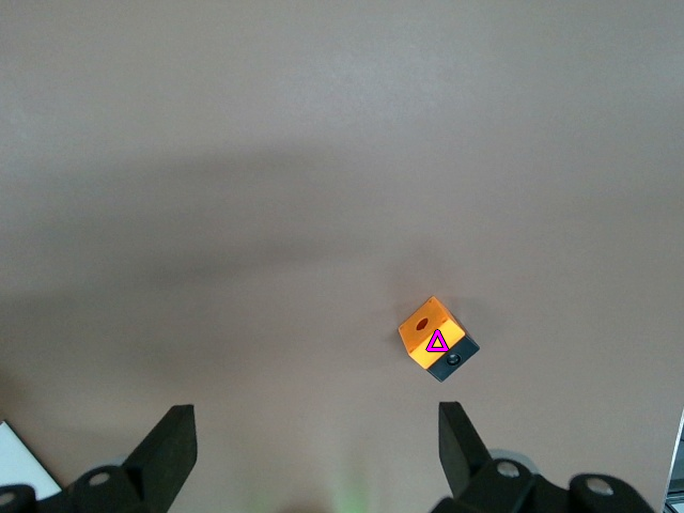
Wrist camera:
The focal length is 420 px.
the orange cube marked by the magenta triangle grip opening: 9.1 cm
